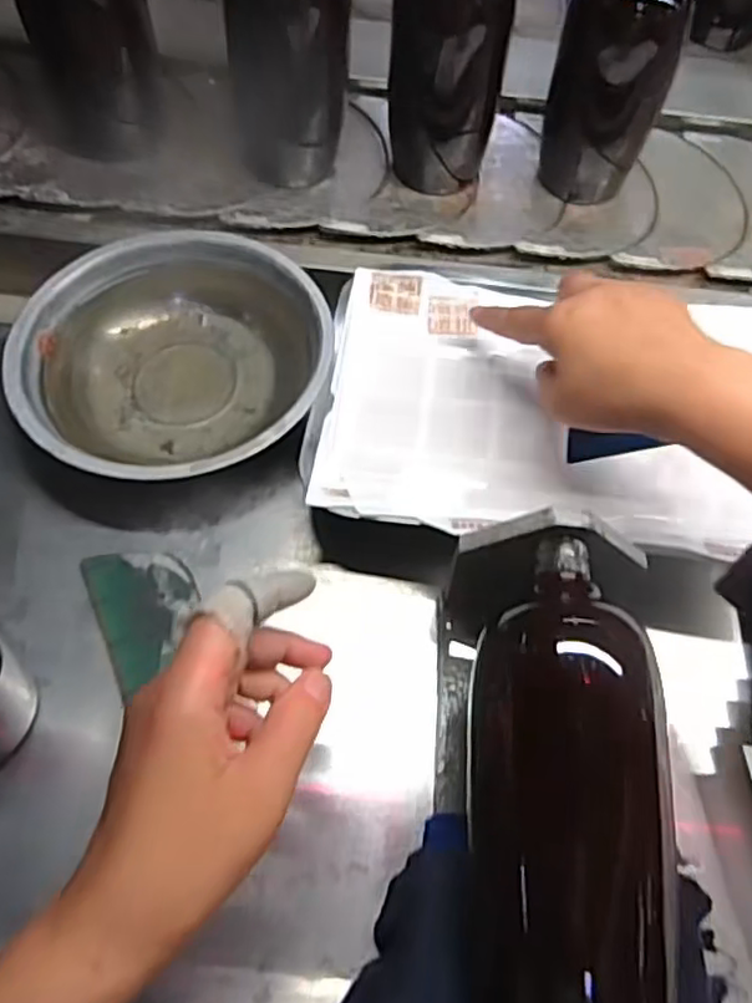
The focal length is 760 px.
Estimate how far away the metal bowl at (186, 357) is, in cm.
52.0
